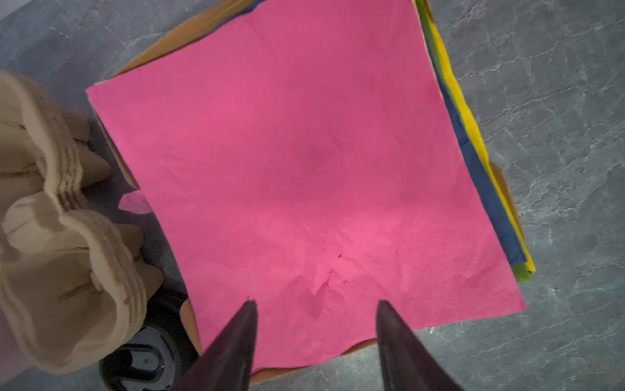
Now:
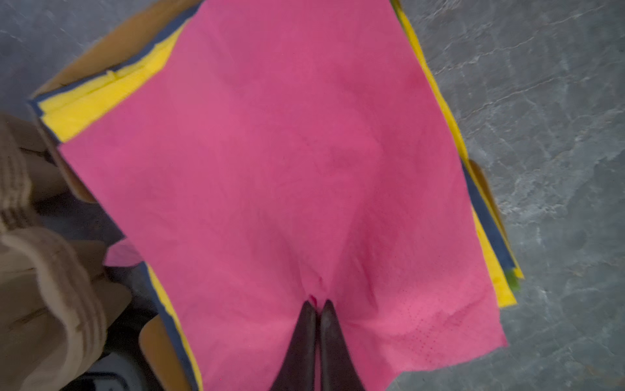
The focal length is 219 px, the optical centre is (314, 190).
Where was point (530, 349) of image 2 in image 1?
[537, 343]
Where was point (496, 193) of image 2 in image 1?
[512, 194]
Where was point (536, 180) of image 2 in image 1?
[550, 184]
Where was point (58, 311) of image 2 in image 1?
[108, 285]
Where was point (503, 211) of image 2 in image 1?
[517, 212]
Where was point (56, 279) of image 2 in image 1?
[107, 257]
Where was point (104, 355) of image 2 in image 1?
[142, 328]
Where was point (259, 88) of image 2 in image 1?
[298, 90]
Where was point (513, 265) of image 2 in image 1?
[525, 259]
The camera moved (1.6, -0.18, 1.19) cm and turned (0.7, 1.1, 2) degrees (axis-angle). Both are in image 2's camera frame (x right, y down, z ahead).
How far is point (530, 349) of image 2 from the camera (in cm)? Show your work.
In image 1: (537, 343)
Lens distortion: small, but non-square pixels can throw off triangulation
Depth ≈ 16.6 cm
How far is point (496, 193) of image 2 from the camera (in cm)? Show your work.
In image 1: (512, 194)
Lens distortion: small
Without the rotation = (512, 194) rotated by (-0.7, -1.1, -2) degrees = (505, 190)
Parallax in x = 505 - 496 = 9 px, too small to triangulate
Depth ≈ 16.1 cm
